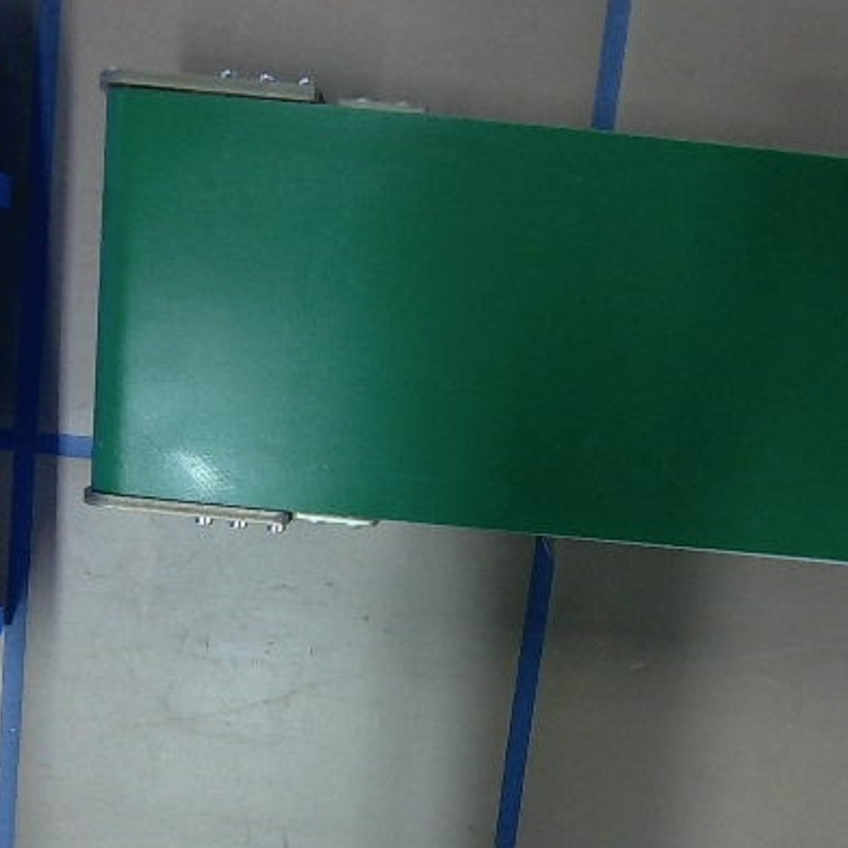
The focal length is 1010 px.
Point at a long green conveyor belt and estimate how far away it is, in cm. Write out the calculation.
Location: (380, 315)
Edges: (592, 537), (630, 137)
Size in pixels = √((630 − 592)² + (537 − 137)²) = 402 px
Real size ≈ 14.8 cm
Distance from the camera = focal length × real size / size in pixels = 1010 × 14.8 / 402 = 37.2 cm
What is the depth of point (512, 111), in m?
0.43
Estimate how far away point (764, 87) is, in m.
0.43
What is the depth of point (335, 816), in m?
0.48
